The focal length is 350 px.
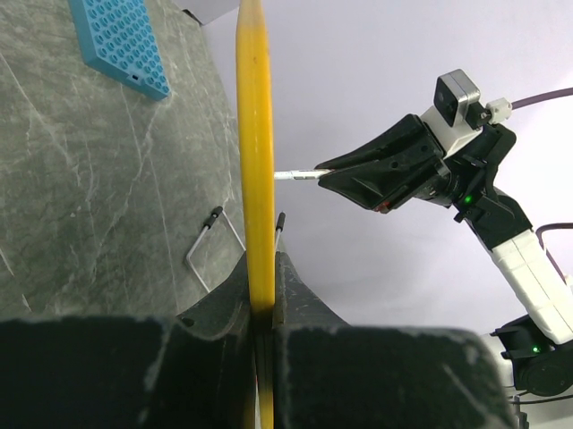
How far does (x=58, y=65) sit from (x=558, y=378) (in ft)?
2.35

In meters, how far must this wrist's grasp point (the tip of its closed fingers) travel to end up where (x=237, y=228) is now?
0.47

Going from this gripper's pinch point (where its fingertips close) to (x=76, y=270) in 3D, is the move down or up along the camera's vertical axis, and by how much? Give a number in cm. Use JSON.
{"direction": "down", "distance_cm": 2.7}

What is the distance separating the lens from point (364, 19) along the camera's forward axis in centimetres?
73.7

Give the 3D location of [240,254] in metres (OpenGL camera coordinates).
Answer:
(-0.075, -0.063, -0.586)

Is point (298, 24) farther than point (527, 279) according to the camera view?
Yes

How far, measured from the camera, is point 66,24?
0.37m

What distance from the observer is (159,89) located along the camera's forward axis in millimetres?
473

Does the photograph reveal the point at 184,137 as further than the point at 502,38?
No

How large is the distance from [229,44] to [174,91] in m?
0.32

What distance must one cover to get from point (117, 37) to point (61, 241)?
0.27m

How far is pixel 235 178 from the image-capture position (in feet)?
2.23

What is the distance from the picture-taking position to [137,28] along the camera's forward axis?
46.2 cm

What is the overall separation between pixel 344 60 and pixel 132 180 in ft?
1.85

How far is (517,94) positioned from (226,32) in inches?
25.18

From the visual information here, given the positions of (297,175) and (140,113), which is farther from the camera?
(140,113)

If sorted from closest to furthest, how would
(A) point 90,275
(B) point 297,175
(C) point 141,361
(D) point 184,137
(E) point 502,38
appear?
(C) point 141,361 < (A) point 90,275 < (B) point 297,175 < (D) point 184,137 < (E) point 502,38

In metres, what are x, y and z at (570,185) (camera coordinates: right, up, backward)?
(0.593, 0.065, -0.719)

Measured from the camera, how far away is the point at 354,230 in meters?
0.82

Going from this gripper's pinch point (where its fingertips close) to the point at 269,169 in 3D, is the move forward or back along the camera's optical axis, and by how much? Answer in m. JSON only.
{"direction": "back", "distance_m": 0.075}

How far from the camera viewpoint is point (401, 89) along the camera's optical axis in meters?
0.75

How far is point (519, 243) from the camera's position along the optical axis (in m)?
0.44

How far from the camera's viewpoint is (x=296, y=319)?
3.02 inches

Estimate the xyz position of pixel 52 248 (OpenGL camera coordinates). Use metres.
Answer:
(-0.183, -0.025, -0.273)

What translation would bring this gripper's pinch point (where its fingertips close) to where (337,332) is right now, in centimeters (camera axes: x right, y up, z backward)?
(1.1, 0.7, 11.6)

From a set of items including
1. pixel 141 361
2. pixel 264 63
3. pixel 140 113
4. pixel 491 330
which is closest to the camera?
pixel 141 361

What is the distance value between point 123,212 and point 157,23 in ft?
1.25
